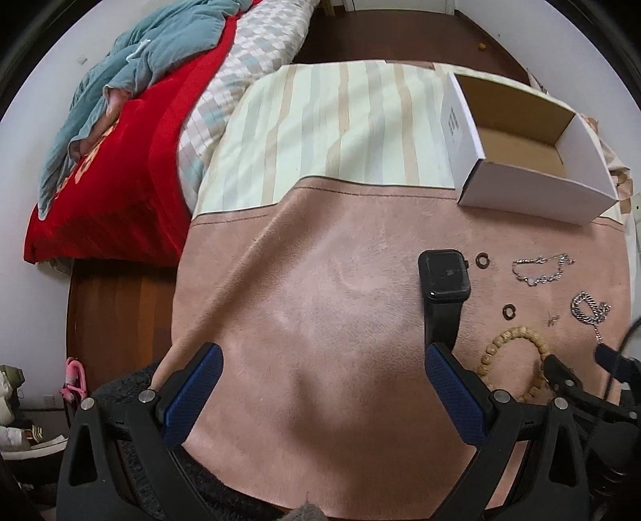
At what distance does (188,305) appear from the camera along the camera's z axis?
23.3cm

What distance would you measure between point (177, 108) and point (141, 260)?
0.45 metres

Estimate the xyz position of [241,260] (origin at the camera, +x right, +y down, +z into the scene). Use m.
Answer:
(-0.068, -0.010, 0.200)

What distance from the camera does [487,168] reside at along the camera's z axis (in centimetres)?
13.6

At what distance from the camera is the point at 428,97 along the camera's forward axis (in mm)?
221

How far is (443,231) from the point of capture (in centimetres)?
19.3

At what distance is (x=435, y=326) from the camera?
0.14 m

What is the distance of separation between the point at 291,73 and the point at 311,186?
0.25 metres

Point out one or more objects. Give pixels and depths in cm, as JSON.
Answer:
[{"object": "striped cloth", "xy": [341, 120], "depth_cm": 23.9}]

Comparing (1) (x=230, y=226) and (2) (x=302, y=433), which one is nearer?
(2) (x=302, y=433)

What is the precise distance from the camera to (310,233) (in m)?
0.21

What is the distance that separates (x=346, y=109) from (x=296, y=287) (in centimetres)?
21.3

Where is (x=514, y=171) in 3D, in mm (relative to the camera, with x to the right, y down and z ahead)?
(140, -73, 127)

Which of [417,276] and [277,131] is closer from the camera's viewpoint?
[417,276]

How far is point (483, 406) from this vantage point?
6.2 cm

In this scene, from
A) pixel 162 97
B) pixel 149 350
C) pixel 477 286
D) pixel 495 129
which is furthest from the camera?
pixel 149 350

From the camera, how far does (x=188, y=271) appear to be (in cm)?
24.1

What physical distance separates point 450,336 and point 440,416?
0.08 metres
